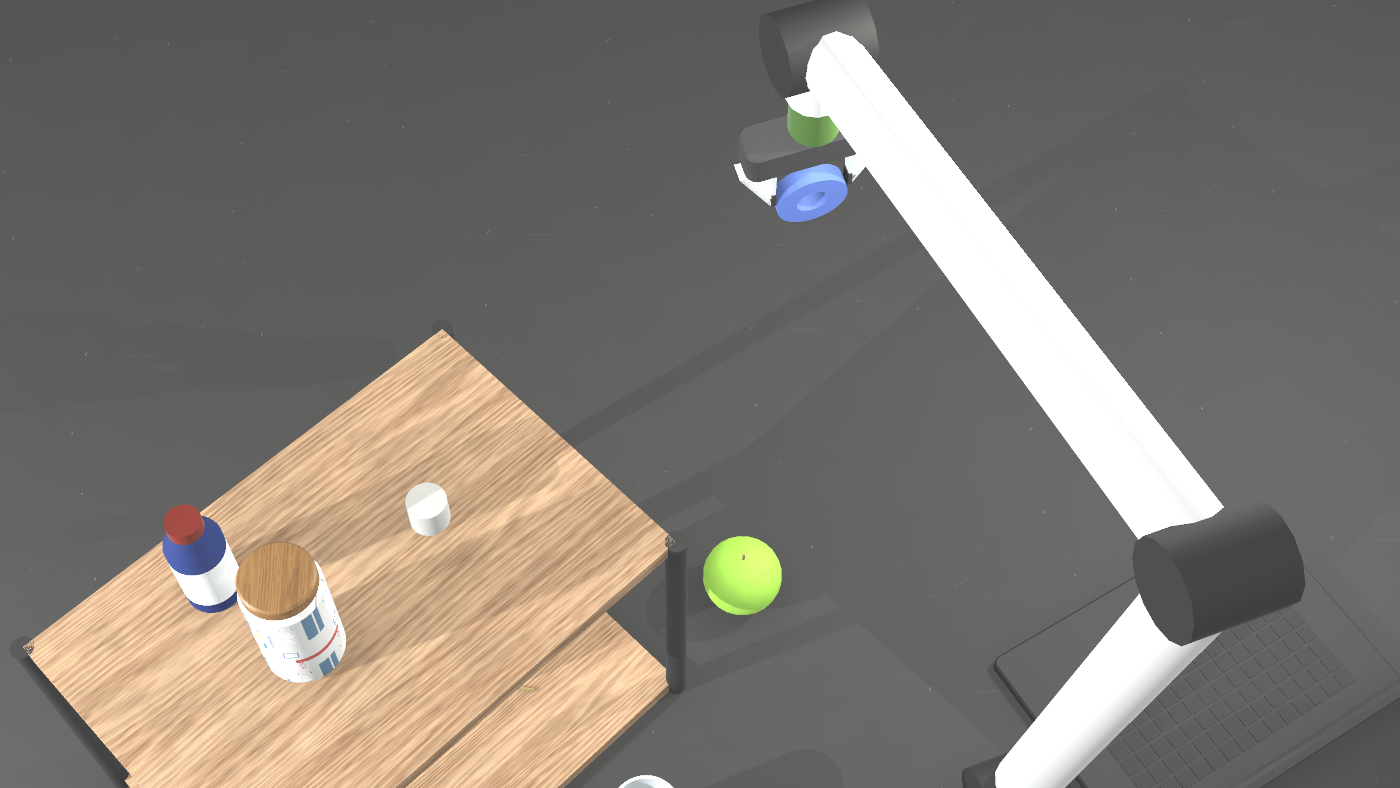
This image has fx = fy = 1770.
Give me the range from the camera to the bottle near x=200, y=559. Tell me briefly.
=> Around 143 centimetres.
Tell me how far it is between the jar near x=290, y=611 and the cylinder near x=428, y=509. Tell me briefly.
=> About 19 centimetres apart.
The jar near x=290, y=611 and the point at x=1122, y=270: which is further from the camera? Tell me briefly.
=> The point at x=1122, y=270, by depth.
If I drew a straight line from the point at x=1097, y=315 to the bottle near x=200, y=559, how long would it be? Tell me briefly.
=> ~110 centimetres
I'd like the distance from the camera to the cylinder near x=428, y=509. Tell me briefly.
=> 152 centimetres from the camera.
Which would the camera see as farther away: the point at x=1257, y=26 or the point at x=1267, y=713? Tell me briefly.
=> Farther: the point at x=1257, y=26
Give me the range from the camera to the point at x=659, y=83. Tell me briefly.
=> 225 centimetres, roughly.
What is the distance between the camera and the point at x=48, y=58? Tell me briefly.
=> 226 centimetres, roughly.
